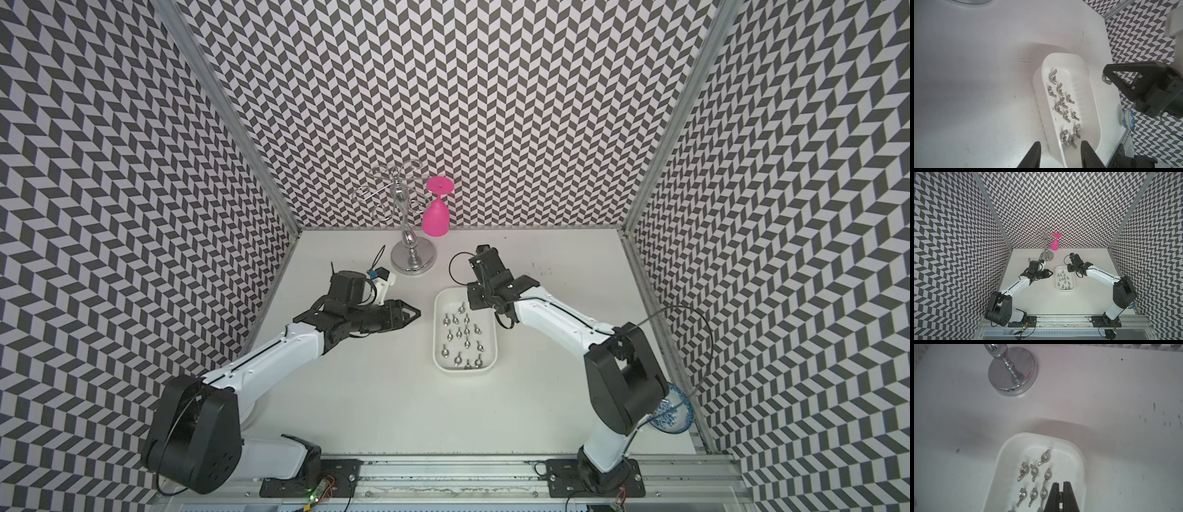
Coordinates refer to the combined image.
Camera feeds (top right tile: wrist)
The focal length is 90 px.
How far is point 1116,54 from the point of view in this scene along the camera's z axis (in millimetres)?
612

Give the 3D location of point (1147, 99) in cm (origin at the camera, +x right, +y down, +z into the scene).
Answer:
(14.6, 1.6, 14.7)

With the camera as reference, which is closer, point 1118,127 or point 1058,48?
point 1058,48

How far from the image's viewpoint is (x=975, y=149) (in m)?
0.14

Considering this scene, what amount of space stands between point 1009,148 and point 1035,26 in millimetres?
264

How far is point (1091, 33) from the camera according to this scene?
17.26 inches

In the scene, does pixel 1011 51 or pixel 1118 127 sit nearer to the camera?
pixel 1011 51

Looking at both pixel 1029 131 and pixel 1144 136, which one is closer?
pixel 1029 131

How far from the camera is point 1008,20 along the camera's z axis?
0.655 ft

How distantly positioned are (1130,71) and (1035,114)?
204 mm

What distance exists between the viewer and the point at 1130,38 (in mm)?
552

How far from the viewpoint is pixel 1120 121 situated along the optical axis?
0.53m

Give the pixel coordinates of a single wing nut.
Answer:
(1106, 80)

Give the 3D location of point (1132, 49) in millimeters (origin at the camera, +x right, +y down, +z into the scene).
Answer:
(457, -211, 554)

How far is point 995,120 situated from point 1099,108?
38.1 cm

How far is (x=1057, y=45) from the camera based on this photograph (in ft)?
0.94

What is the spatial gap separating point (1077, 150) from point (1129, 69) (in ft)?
0.71

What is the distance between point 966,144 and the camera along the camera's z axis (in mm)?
139
